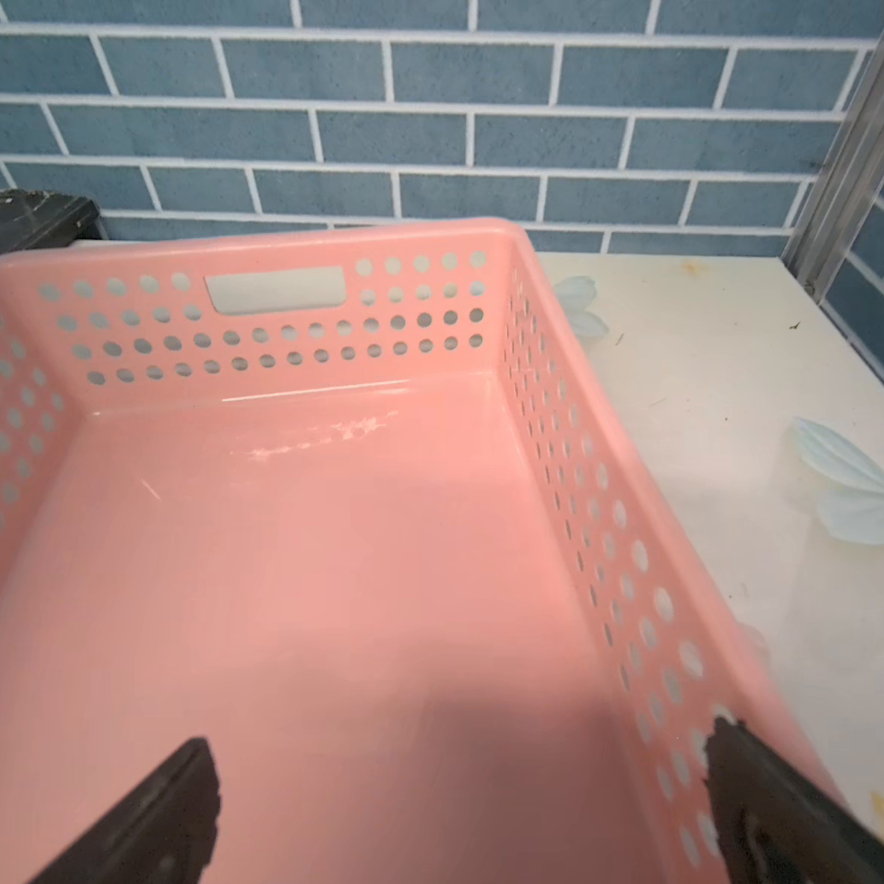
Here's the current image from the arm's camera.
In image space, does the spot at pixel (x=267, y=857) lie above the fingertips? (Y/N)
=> N
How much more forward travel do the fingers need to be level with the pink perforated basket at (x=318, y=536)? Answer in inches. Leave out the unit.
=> 5.2
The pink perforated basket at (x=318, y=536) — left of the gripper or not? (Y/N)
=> Y
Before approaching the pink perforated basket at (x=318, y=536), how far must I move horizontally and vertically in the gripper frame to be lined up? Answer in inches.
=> left by 2.5 / down by 1.8
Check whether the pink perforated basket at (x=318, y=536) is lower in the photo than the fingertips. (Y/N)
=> N
